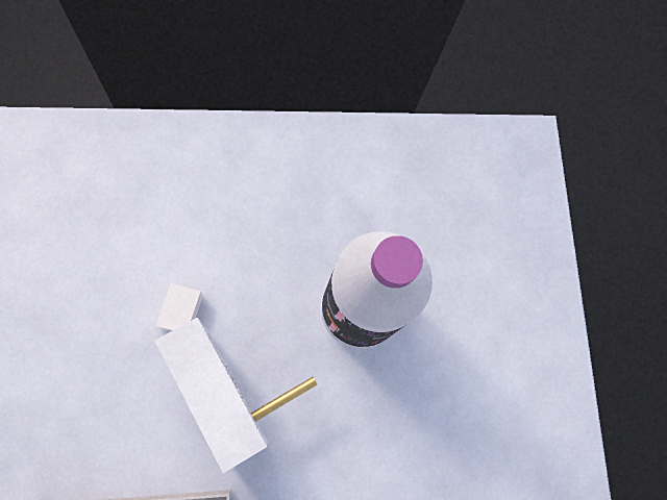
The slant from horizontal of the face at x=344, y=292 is 59 deg.
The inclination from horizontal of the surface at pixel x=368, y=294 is 59 deg.
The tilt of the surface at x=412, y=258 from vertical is 90 deg.
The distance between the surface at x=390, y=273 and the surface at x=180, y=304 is 0.213 m.
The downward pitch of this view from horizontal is 73 deg.
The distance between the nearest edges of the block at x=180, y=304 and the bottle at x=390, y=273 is 0.102 m.
